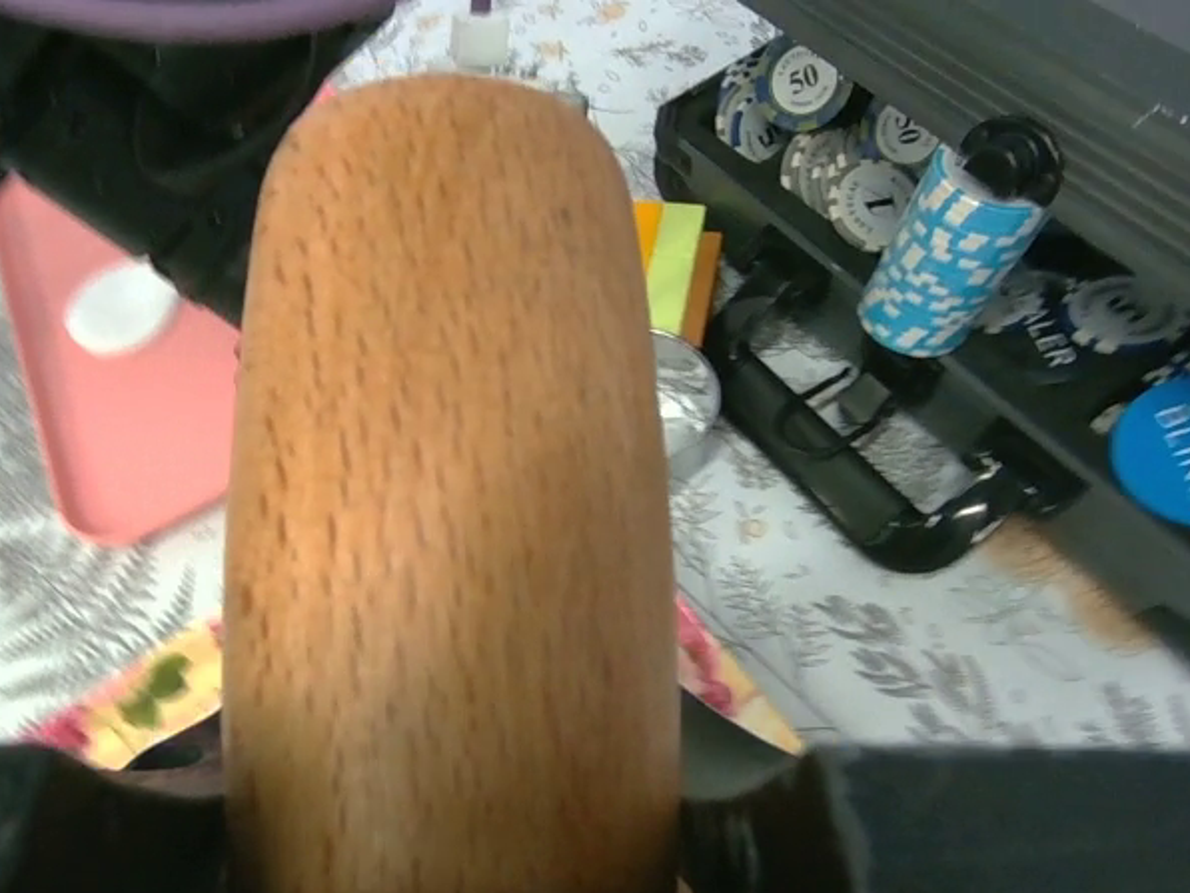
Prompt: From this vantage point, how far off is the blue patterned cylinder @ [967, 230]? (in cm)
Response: 27.0 centimetres.

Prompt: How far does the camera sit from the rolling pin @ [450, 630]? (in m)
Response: 0.053 metres.

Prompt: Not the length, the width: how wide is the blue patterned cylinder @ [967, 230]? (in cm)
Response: 3.8 centimetres.

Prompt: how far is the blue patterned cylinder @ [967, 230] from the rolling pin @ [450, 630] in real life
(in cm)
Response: 28.2 centimetres.

